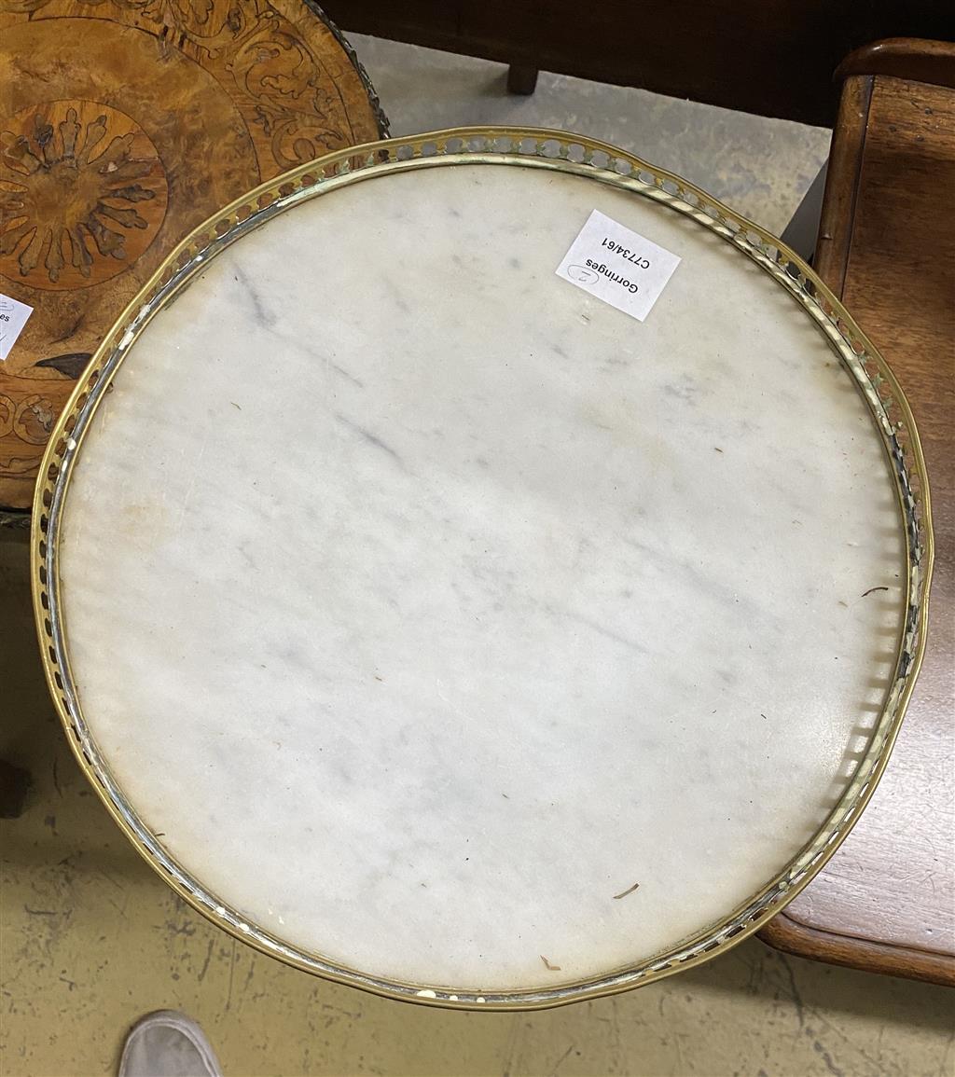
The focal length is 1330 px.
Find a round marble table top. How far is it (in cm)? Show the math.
Position in the image: (479, 584)
Edge pixels: (65, 506), (892, 661)
Span in the image = sqrt((892 - 65)^2 + (661 - 506)^2) = 841 px
Physical span ≈ 42.1 cm
Distance = focal length * physical span / span in the image = 1330 * 42.1 / 841 = 66.6 cm
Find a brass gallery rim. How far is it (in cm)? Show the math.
Position in the image: (619, 179)
Edge pixels: (57, 424), (922, 605)
Span in the image = sqrt((922 - 57)^2 + (605 - 424)^2) = 884 px
Physical span ≈ 44.1 cm
Distance = focal length * physical span / span in the image = 1330 * 44.1 / 884 = 66.3 cm
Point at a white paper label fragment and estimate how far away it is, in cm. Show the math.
Position in the image: (617, 265)
Edge pixels: (573, 242), (662, 289)
Span in the image = sqrt((662 - 573)^2 + (289 - 242)^2) = 101 px
Physical span ≈ 5.1 cm
Distance = focal length * physical span / span in the image = 1330 * 5.1 / 101 = 67.2 cm
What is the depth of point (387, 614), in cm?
66.5
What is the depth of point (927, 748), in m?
0.799
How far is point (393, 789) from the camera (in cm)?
65.6
